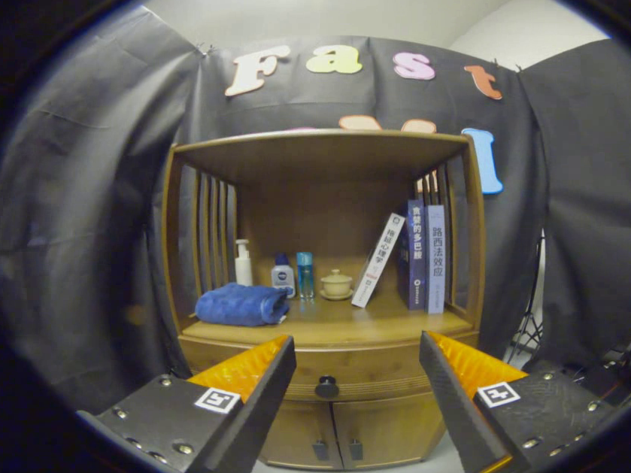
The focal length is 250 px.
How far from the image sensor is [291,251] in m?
0.720

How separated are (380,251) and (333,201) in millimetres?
261

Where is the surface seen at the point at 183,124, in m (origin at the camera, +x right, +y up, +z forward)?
(-0.563, 0.518, 0.801)

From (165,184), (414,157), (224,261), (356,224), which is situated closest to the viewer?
(165,184)

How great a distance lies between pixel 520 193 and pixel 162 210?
113.8 centimetres

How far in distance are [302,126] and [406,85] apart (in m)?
0.502

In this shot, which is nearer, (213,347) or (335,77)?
(213,347)

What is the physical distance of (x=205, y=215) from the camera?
20.82 inches

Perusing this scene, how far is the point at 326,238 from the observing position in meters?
0.715

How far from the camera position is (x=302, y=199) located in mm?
722

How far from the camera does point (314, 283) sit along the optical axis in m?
0.707

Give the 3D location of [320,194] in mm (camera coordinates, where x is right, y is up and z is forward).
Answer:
(11, 142, 719)

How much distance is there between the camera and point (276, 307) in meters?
0.475

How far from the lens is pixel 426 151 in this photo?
423 mm

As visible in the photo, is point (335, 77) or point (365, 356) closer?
point (365, 356)

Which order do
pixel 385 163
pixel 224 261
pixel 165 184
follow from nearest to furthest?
pixel 165 184
pixel 385 163
pixel 224 261

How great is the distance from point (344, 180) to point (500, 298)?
79.8cm

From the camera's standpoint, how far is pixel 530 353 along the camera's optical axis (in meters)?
0.810

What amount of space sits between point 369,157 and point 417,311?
39.0 cm

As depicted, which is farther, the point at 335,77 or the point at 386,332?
the point at 335,77

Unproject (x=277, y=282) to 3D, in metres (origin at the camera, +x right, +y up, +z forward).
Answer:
(-0.104, -0.140, 0.650)

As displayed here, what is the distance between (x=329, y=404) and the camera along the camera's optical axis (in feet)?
1.124

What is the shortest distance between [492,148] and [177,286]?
3.771 feet
